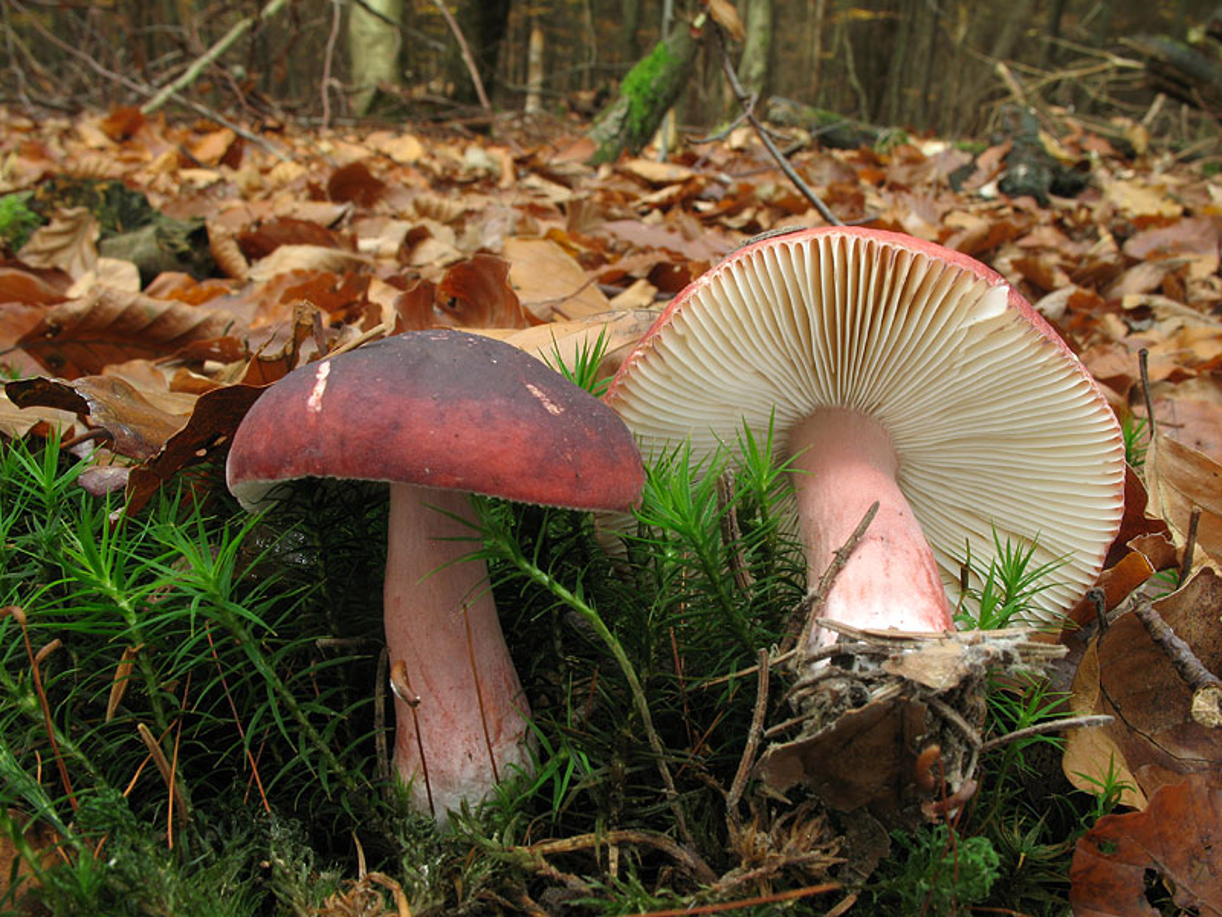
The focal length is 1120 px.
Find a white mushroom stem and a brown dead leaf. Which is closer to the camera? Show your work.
White mushroom stem: at (446, 656), depth ~ 18.8 cm
Brown dead leaf: at (116, 330), depth ~ 30.2 cm
Depths: 18.8 < 30.2
Closer: white mushroom stem
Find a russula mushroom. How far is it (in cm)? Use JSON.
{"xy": [891, 416], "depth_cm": 23.3}
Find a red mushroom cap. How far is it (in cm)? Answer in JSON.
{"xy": [437, 427], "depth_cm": 16.0}
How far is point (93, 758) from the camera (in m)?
0.180
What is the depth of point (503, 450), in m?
0.161
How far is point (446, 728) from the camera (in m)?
0.185
